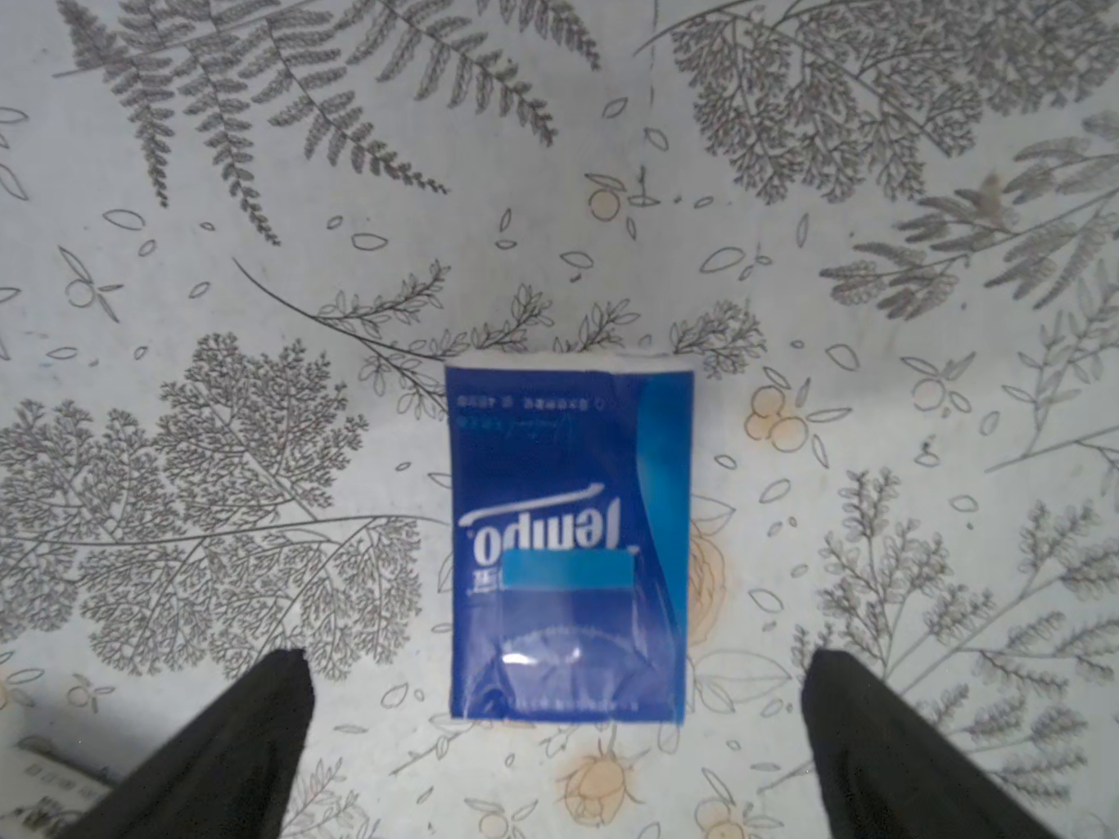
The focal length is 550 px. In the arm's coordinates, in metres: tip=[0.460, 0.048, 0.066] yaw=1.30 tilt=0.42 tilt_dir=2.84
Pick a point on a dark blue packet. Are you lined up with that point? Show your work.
Dark blue packet: pixel (566, 546)
Spot straight below the gripper: (559, 625)
Error right in the image ~ 0.002 m
Error up in the image ~ 0.016 m
Image right, in the arm's axes = (cos(yaw), sin(yaw)) = (cos(1.30), sin(1.30)) = (0.267, 0.964)
Image up, in the arm's axes = (-sin(yaw), cos(yaw)) = (-0.964, 0.267)
Move = error right * image right + error up * image up = 0.002 * (0.267, 0.964) + 0.016 * (-0.964, 0.267) = (-0.015, 0.006) m
New position = tip + move = (0.460, 0.048) + (-0.015, 0.006) = (0.445, 0.054) m
Distance to move = sqrt((-0.015)**2 + 0.006**2) = 0.016 m
Lined up (within 0.02 m)? 0.016 < 0.02, so yes
